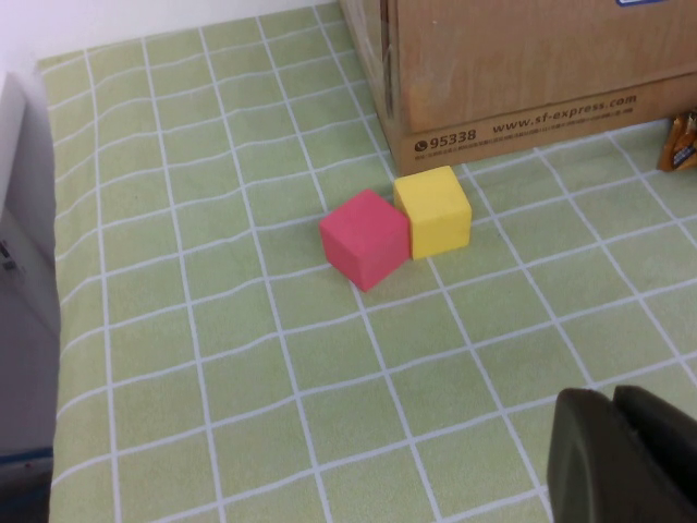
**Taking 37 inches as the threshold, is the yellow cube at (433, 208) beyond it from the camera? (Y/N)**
N

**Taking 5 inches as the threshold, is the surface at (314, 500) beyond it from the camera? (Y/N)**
Y

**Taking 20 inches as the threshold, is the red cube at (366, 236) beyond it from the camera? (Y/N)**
N

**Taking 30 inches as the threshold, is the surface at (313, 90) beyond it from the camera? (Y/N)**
N

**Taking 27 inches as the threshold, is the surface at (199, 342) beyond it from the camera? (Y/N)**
N

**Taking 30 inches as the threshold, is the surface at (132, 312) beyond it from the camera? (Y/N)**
N

